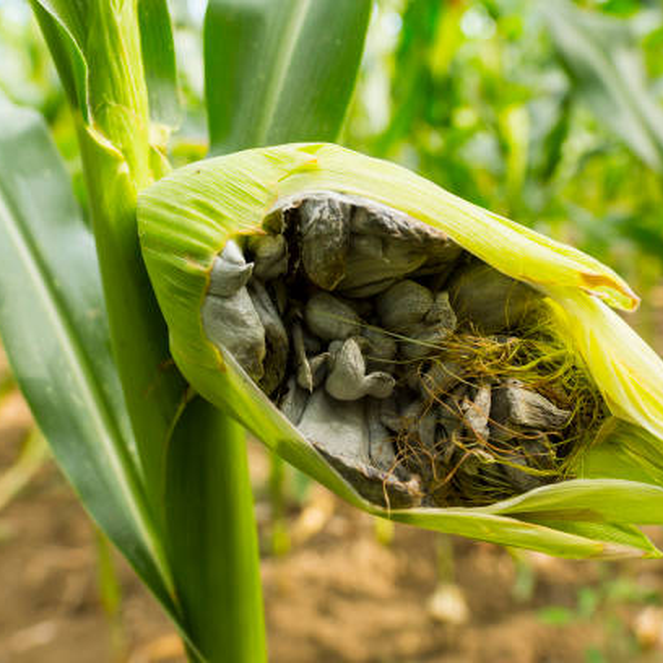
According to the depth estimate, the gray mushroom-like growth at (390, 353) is 28.0 cm from the camera.
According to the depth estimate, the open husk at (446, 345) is 27.8 cm from the camera.
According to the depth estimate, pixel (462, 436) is 27.5 cm from the camera.
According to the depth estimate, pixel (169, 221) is 26.4 cm from the camera.
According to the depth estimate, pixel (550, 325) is 29.3 cm from the camera.
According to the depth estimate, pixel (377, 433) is 27.5 cm from the camera.
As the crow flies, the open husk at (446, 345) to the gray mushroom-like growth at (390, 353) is 1.8 cm.
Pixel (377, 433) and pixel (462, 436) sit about 2.6 cm from each other.
